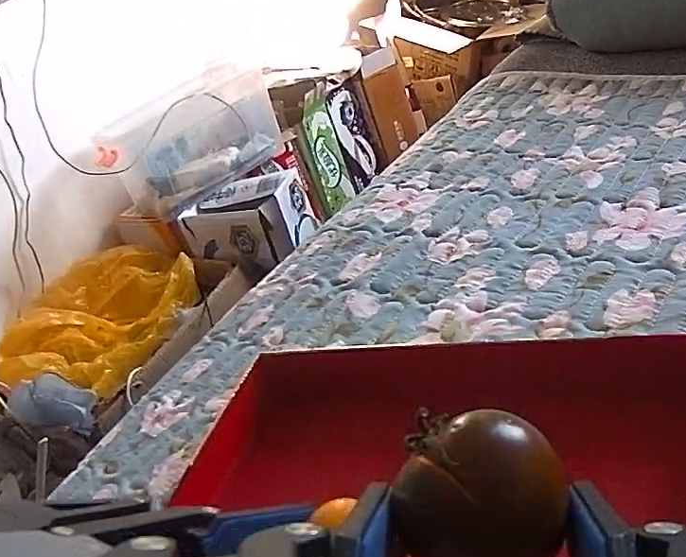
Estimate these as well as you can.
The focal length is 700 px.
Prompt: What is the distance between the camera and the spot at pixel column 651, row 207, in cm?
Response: I'd estimate 44.1 cm.

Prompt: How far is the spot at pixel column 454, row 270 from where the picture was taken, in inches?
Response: That's 18.0 in.

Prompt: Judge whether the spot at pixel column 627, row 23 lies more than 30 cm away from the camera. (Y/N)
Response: Y

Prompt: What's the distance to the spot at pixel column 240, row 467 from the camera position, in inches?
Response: That's 14.2 in.

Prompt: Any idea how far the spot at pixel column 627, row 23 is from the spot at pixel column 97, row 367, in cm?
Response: Straight line: 89.3 cm.

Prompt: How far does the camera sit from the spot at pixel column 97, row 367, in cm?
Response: That's 106.9 cm.

